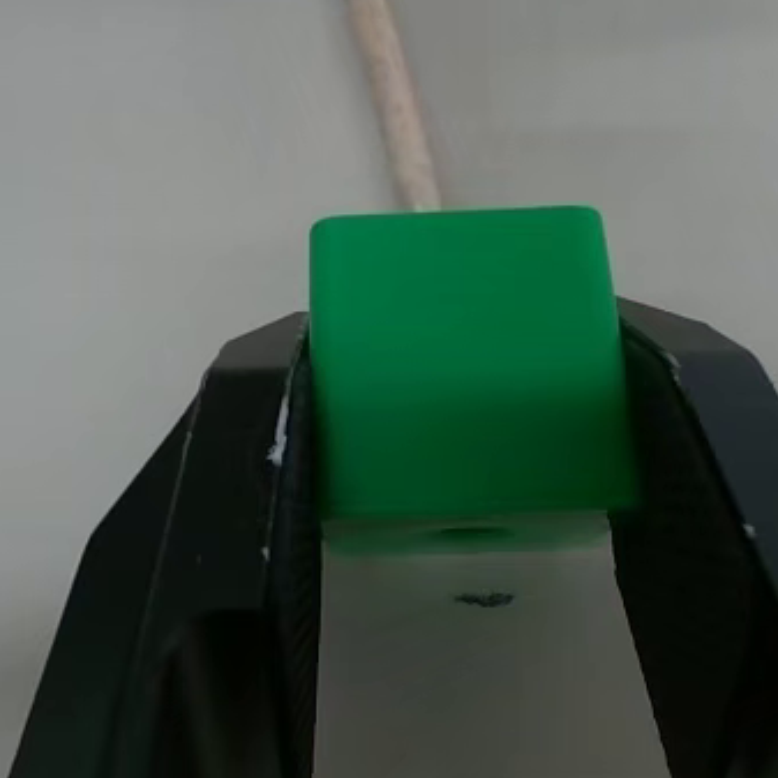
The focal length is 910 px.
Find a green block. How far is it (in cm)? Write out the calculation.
Pixel: (467, 354)
Opposite edges: (316, 387), (622, 366)
Apparent size = √((622 - 316)² + (387 - 366)²) = 307 px
True size ≈ 2.7 cm
Depth = focal length · true size / apparent size = 910 · 2.7 / 307 = 8.0 cm
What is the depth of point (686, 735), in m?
0.068
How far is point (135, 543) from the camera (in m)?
0.064
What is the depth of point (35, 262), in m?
0.107
